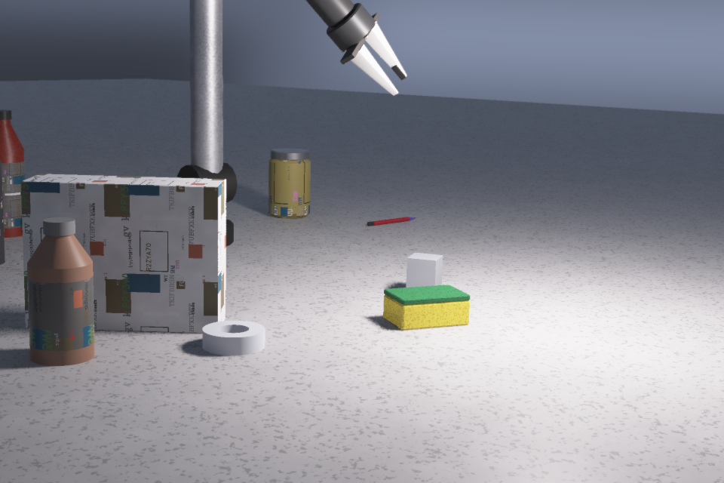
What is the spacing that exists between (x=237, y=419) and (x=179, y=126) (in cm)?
292.7

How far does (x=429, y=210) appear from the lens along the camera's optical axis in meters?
2.01

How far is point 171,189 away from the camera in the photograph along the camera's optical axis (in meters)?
1.10

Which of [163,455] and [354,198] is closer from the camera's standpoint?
[163,455]

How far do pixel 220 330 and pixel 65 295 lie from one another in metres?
0.17

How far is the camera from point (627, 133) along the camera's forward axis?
155.47 inches

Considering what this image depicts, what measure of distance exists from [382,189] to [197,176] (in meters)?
0.77

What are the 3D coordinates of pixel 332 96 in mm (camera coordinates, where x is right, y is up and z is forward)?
(-164, 817, 5914)

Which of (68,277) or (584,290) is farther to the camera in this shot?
(584,290)

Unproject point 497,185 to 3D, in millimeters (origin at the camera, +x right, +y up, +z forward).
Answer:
(310, 129, 2397)

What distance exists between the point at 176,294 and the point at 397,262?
0.48 m

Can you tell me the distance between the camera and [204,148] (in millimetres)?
1571

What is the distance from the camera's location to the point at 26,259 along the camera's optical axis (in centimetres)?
111.6

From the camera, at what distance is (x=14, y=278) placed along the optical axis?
4.459 ft

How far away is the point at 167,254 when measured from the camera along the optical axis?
1.11 m

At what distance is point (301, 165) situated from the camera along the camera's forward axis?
185.1cm

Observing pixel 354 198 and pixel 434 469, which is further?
pixel 354 198
